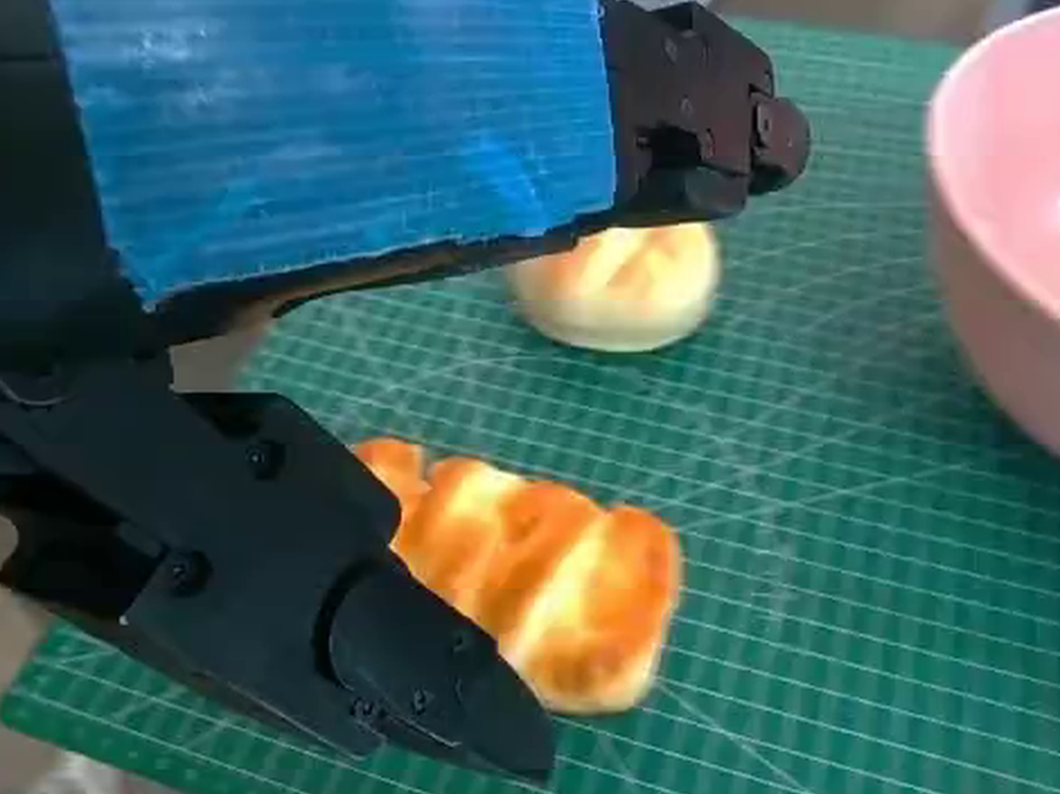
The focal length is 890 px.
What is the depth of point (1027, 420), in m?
0.248
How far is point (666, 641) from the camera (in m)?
0.261
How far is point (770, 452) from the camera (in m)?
0.303
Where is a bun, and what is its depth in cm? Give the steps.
Location: (612, 287)
Opposite edges: (509, 298), (719, 284)
Size in the image = √((719 − 509)² + (298 − 284)²) = 210 px
Real size ≈ 7.9 cm
Depth = focal length × real size / size in the image = 890 × 7.9 / 210 = 33.5 cm
